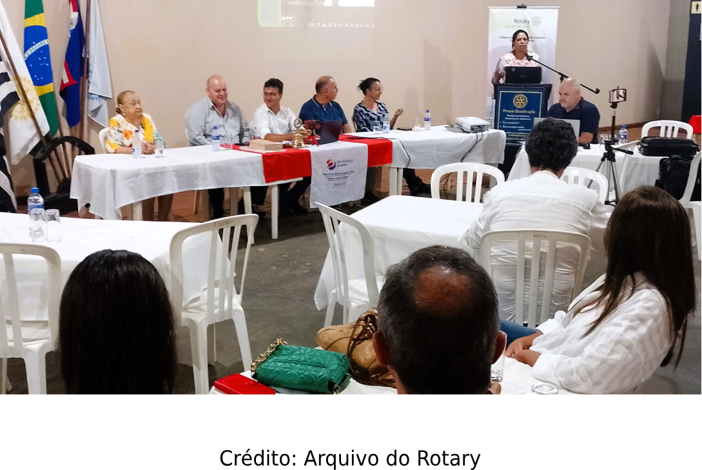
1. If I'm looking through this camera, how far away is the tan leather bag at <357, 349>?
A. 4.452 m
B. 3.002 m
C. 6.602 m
B
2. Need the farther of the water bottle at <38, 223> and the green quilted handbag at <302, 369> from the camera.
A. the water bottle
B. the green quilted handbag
A
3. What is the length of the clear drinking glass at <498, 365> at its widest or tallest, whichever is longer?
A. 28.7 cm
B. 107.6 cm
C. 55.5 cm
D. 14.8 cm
D
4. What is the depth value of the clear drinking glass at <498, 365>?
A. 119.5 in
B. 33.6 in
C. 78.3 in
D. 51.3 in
A
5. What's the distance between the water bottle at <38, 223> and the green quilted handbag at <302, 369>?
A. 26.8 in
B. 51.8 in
B
